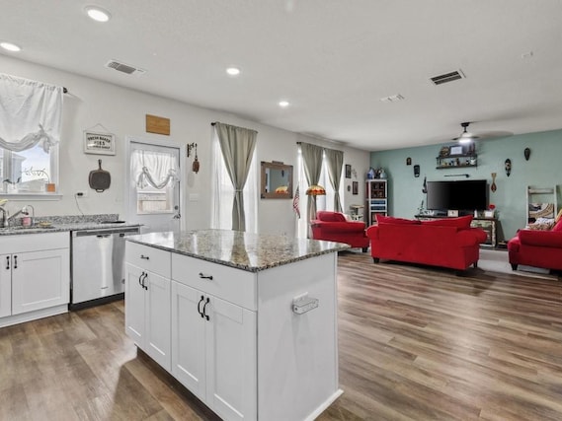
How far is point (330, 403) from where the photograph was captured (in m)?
1.82

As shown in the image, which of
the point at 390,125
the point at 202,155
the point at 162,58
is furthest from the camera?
the point at 390,125

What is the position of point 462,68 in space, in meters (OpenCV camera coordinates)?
(2.12, -1.67, 3.68)

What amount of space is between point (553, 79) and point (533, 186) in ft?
13.9

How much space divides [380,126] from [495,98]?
6.93 ft

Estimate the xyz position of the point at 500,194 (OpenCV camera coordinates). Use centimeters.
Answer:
(540, -39, 782)

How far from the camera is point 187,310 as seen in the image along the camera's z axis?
1773mm

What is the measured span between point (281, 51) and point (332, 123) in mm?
3221

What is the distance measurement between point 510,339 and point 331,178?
571cm

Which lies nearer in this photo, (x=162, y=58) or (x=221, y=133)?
(x=162, y=58)

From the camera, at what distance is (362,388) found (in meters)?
1.98

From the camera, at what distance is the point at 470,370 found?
7.24 feet

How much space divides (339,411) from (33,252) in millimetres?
3089

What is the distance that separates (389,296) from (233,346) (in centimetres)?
283

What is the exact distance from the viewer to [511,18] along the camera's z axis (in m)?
2.68

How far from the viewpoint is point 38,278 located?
2.96 metres

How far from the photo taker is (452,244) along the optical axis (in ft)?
15.6

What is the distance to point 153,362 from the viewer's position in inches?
87.2

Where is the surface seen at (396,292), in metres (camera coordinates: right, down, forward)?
(1.46, 1.04, 3.98)

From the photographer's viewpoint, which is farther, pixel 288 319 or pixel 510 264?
pixel 510 264

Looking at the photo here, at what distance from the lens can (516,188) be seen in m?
7.62

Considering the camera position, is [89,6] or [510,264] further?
[510,264]

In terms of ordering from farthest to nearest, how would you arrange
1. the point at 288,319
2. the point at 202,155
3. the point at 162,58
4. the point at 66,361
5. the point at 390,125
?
the point at 390,125, the point at 202,155, the point at 162,58, the point at 66,361, the point at 288,319
